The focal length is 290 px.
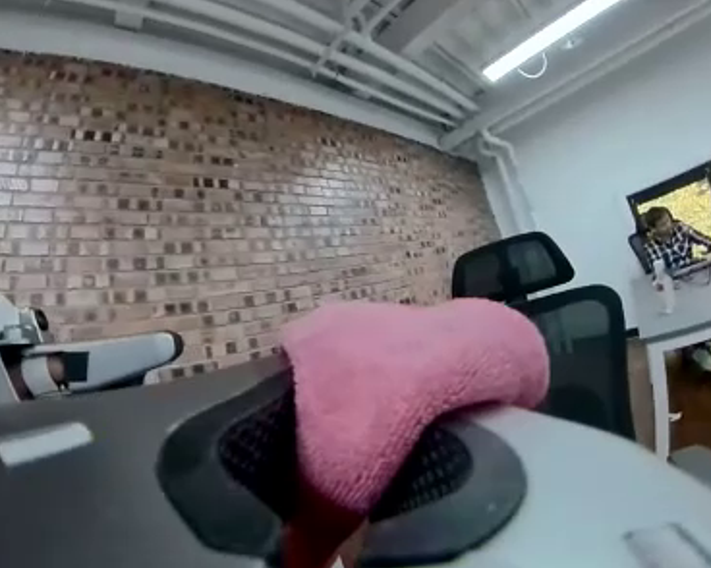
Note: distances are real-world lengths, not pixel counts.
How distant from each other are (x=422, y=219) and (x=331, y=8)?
5.273 ft

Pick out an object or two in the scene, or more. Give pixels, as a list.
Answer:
- pink cloth (400,389)

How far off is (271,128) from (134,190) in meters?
0.787

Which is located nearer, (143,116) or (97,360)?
(97,360)

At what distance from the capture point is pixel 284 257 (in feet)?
4.401

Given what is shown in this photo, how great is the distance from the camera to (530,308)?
29.00 inches

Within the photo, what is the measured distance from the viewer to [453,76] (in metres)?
2.203

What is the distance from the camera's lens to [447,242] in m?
2.309

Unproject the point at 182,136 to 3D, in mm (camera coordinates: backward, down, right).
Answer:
(-1066, -622, -785)

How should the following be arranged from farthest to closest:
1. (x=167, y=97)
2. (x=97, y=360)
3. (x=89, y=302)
1. (x=167, y=97)
2. (x=89, y=302)
3. (x=97, y=360)

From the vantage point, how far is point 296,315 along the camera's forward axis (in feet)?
4.406

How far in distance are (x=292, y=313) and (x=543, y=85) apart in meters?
2.636

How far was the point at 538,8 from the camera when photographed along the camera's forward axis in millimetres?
1395

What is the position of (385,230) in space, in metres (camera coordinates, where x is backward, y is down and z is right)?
(-1.840, -0.335, 0.193)

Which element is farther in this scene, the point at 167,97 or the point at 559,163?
the point at 559,163

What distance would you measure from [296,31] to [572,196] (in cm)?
278.5

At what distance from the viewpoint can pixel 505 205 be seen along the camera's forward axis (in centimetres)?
291.8

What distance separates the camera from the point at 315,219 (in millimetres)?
1490
